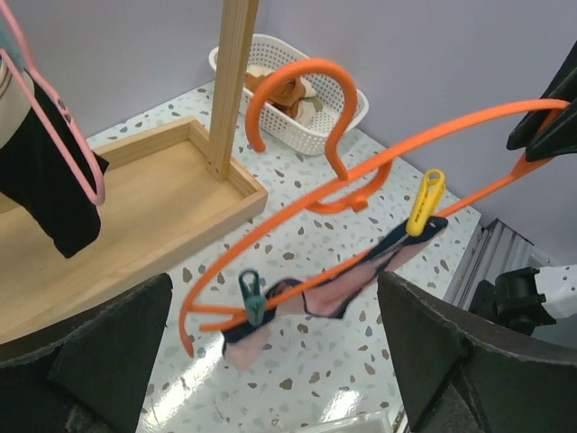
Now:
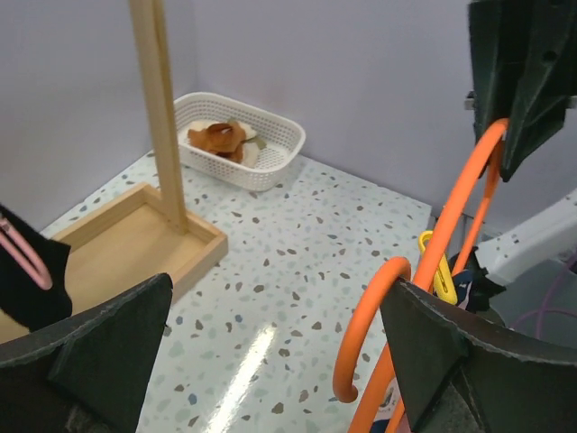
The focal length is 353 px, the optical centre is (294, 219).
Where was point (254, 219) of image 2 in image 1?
[296, 183]
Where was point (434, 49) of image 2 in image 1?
[545, 40]
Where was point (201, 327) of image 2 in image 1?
[222, 282]
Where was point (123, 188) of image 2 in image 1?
[167, 118]
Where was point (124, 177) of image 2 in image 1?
[171, 107]
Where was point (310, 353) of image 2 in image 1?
[329, 335]
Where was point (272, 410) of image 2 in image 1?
[280, 385]
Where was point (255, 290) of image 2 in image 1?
[284, 256]
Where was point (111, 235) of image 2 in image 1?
[147, 164]
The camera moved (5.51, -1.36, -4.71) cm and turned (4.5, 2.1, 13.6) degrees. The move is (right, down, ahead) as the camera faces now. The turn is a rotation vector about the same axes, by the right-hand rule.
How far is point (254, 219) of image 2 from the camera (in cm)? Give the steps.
Same point in image 1: (296, 183)
Lens distortion: small
Without the rotation = (296, 183) rotated by (-4.5, -2.1, -13.6) degrees = (278, 213)
Disparity in x = 278 − 254 = 24 px
Pixels from centre = 278 − 294 = -16 px
Depth = (focal length × move right − pixels from centre × move ahead) / disparity = (353 × 5.51 − (-16) × (-4.71)) / 24 = (1945.03 − 75.36) / 24 = 1869.67 / 24 = 77.9 cm
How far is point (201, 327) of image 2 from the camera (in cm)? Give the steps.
Same point in image 1: (222, 282)
Lens distortion: small
Without the rotation = (222, 282) rotated by (-4.5, -2.1, -13.6) degrees = (228, 329)
Disparity in x = 228 − 201 = 27 px
Pixels from centre = 228 − 294 = -66 px
Depth = (focal length × move right − pixels from centre × move ahead) / disparity = (353 × 5.51 − (-66) × (-4.71)) / 27 = (1945.03 − 310.86) / 27 = 1634.17 / 27 = 60.5 cm
